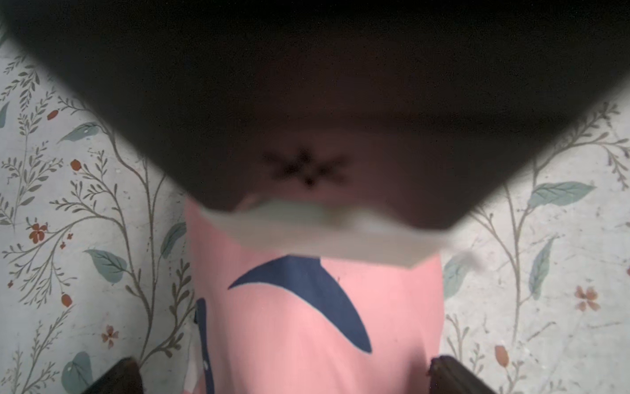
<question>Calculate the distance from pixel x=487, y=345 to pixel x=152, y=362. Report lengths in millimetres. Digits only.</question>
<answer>166</answer>
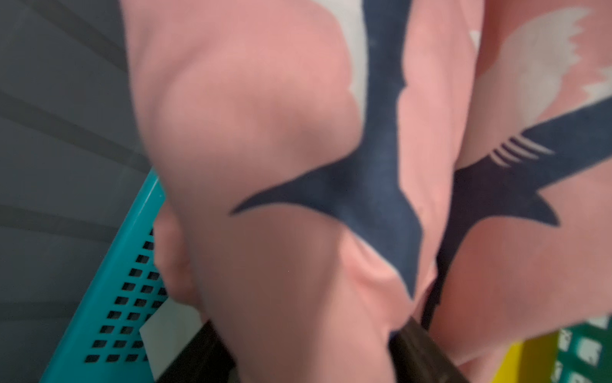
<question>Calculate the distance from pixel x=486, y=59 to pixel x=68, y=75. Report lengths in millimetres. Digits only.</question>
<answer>216</answer>
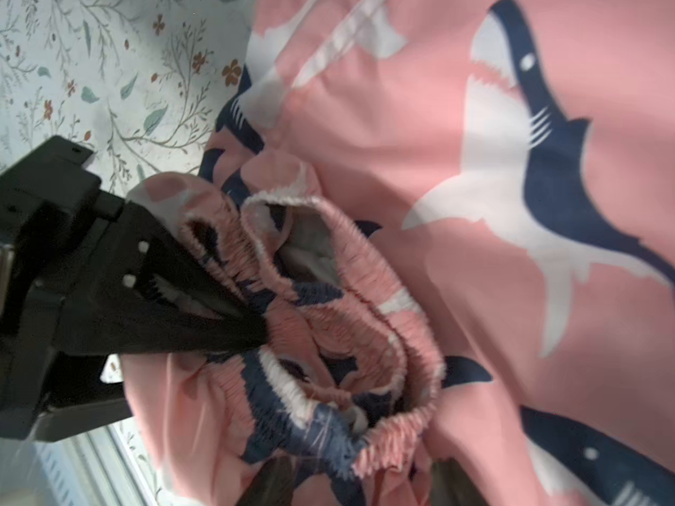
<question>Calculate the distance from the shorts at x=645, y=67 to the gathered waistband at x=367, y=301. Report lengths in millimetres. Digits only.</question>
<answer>118</answer>
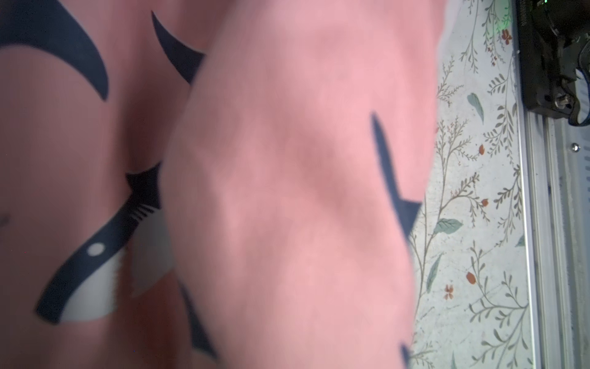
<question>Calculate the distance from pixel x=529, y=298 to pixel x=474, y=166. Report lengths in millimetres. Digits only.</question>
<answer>122</answer>
